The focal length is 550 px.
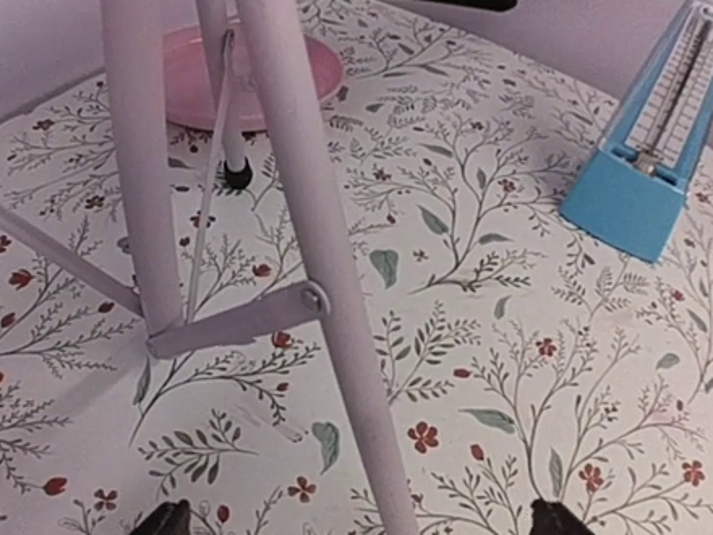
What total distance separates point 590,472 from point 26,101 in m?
0.55

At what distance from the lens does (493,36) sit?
0.70 meters

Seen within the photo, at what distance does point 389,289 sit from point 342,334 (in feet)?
0.64

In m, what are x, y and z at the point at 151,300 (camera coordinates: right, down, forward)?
(-0.087, 0.014, 0.224)

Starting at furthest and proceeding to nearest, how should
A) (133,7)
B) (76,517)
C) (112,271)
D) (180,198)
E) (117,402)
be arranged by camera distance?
1. (180,198)
2. (112,271)
3. (117,402)
4. (76,517)
5. (133,7)

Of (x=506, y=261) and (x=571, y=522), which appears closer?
(x=571, y=522)

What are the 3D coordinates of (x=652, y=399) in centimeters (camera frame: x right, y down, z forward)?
(18.4, 8.3, 30.6)

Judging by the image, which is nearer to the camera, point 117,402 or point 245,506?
point 245,506

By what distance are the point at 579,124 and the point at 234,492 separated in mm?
497

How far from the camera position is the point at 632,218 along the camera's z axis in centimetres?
38.7

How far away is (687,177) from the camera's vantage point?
0.36 metres

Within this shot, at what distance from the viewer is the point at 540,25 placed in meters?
0.65

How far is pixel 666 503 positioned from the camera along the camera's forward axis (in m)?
0.26

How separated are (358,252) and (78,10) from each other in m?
0.38

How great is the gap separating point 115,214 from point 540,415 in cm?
29.7

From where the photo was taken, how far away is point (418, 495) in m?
0.25

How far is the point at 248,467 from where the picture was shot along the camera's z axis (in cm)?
24.8

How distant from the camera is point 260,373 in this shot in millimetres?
285

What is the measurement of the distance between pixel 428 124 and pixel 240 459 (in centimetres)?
34.8

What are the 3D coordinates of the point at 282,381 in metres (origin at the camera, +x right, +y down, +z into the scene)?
(-0.039, 0.060, 0.284)

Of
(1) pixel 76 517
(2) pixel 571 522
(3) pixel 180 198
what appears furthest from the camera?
(3) pixel 180 198

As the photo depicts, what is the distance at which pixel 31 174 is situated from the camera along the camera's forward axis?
14.39 inches
